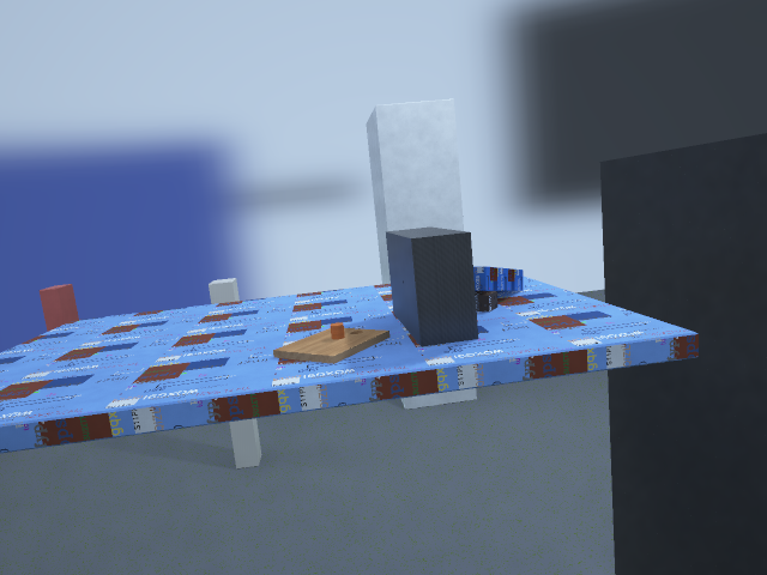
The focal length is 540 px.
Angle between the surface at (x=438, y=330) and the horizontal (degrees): 90
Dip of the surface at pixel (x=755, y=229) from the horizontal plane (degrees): 90
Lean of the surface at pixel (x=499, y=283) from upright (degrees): 0
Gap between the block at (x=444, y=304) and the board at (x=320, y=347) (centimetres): 3
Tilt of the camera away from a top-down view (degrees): 81
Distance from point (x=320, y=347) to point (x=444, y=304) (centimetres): 16
